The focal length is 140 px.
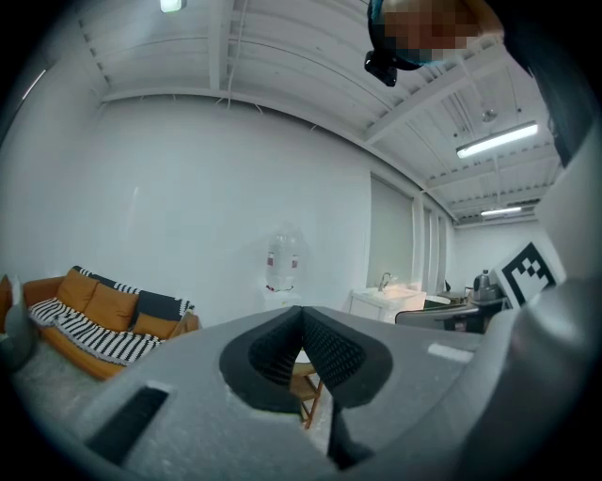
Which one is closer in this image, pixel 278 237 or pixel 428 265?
pixel 278 237

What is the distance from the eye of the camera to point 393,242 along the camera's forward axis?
225.5 centimetres

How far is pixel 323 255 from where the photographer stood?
146.5 cm

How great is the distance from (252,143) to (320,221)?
1090 mm

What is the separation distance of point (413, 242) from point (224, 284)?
342.4cm

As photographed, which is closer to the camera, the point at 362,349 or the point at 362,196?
the point at 362,349

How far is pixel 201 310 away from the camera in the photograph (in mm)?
1001

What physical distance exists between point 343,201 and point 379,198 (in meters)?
1.007

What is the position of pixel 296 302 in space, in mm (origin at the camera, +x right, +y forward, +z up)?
(-38, 1024, -487)

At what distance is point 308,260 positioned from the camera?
1.401 meters

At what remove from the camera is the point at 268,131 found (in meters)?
1.342

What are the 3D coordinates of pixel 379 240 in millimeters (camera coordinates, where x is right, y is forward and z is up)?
(1228, 2083, -46)

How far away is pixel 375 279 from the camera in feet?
6.528

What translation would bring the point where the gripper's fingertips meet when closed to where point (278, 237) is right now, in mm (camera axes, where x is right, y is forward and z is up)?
(-188, 996, 60)

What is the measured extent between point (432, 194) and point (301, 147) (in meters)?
3.326

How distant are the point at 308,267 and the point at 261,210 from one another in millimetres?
700

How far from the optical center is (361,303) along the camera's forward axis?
1418 millimetres

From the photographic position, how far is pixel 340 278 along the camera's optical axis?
1535 mm

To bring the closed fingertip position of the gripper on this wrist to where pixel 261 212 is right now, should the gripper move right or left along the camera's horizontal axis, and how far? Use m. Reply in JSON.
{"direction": "left", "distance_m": 0.380}

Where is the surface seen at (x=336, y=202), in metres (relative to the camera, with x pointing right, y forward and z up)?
(0.397, 1.586, 0.412)

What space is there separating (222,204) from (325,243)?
107.6cm

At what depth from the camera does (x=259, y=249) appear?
48.37 inches

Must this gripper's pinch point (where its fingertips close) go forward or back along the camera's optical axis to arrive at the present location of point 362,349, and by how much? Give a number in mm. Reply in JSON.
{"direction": "back", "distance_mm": 55}

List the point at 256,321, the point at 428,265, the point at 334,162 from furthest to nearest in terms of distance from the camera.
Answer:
the point at 428,265
the point at 334,162
the point at 256,321

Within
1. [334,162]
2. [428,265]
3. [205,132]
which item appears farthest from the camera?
[428,265]

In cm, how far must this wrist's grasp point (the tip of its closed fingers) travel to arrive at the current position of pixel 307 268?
129.9
